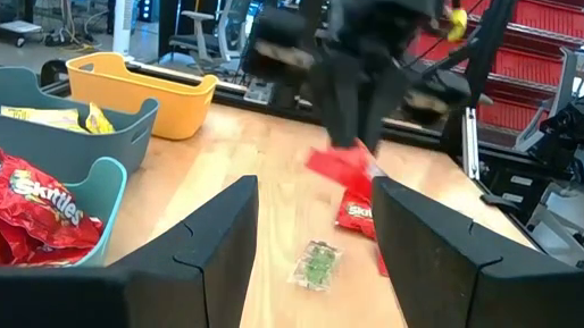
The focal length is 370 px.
> I want to know how far the red candy packet @ (x=31, y=202) is from the camera.
24.9 cm
> How big is the sideways gap from the hand to the red candy packet @ (x=31, y=202), and which way?
left: 18.6 cm
> How far vertically does the red candy packet @ (x=31, y=202) sit from the gripper's forward line, in the gripper's own frame?
down: 7.8 cm
